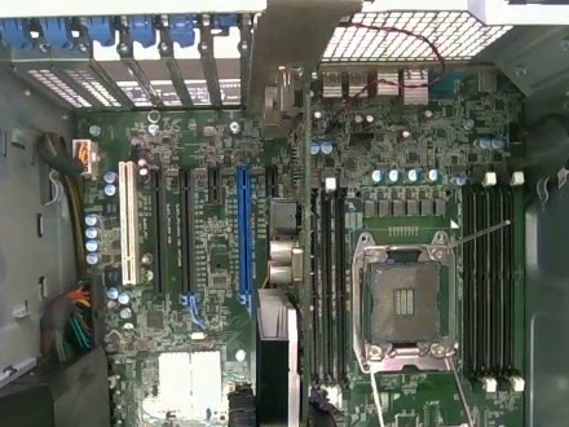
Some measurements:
### Farther one, the motherboard near [192, 259] or the spot near [278, 384]? Reply in plain English.
The motherboard lies farther out.

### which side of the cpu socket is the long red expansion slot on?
The long colored slot is blue, not red, and it's to the left of the CPU socket.

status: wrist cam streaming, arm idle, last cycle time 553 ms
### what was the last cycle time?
The last cycle time was 553 ms.

### Order the spot at [467, 212] and the spot at [54, 268] by distance to the camera: which is closest? Reply in plain English.
The spot at [54, 268] sits closer.

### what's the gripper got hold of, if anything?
looks like a circuit card, seen edge-on

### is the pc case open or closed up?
open, board exposed

### What's the camera depth reading for the spot at [148, 34] (inches)? Reply in plain English.
It's roughly 9.8 inches from the lens.

### If I'm looking through this camera, how far away is the spot at [358, 70] (inches)? Reply in plain English.
Looks like 14.0 inches.

